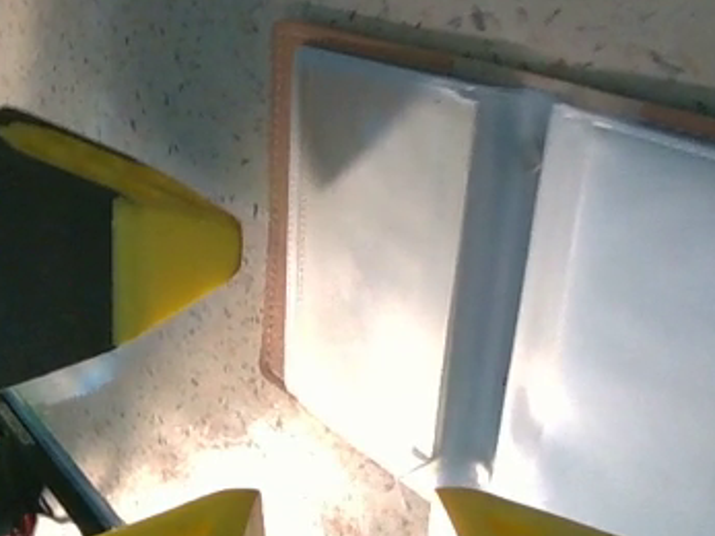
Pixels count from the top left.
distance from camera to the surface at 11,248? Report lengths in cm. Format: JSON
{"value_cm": 17.1}

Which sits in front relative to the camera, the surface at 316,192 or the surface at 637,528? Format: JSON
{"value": "surface at 637,528"}

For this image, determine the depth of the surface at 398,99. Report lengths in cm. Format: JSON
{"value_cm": 16.6}

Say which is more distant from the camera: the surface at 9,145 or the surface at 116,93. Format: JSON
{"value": "surface at 116,93"}

